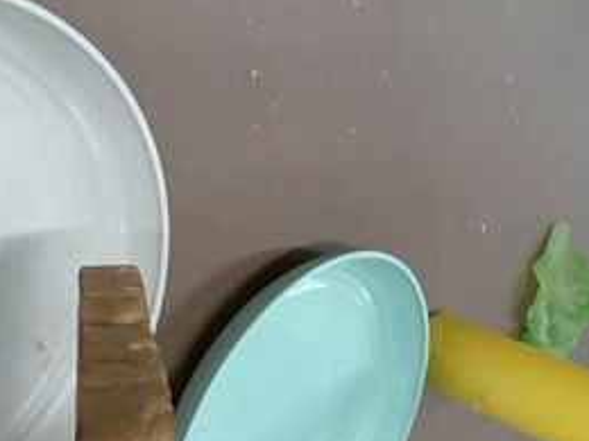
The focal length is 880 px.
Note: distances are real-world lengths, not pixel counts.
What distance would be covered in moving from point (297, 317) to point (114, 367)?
27.4cm

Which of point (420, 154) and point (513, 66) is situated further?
point (513, 66)

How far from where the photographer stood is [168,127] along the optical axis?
0.334m

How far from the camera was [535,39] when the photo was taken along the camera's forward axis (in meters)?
0.554

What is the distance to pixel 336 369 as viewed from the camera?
0.481m

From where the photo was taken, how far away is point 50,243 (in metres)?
0.290

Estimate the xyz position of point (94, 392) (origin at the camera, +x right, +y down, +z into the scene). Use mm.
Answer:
(-36, 31, 154)

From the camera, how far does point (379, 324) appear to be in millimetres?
490

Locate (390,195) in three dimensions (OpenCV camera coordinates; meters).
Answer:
(0.050, -0.013, 0.479)

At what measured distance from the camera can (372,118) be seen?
0.443 metres

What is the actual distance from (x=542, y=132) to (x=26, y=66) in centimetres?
42.1

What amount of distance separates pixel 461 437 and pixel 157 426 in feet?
1.810

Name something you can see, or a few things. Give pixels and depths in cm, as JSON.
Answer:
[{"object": "yellow squeeze bottle", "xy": [560, 399], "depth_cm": 50.5}, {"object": "mint-green plate", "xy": [302, 424], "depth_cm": 47.3}, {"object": "tan bread slice", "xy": [125, 414], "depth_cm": 14.6}]

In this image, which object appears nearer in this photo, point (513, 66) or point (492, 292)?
point (513, 66)

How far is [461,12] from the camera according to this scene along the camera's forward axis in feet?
1.569

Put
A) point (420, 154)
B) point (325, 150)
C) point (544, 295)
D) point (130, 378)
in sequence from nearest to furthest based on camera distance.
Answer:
point (130, 378), point (325, 150), point (420, 154), point (544, 295)

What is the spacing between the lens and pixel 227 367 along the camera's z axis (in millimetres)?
398
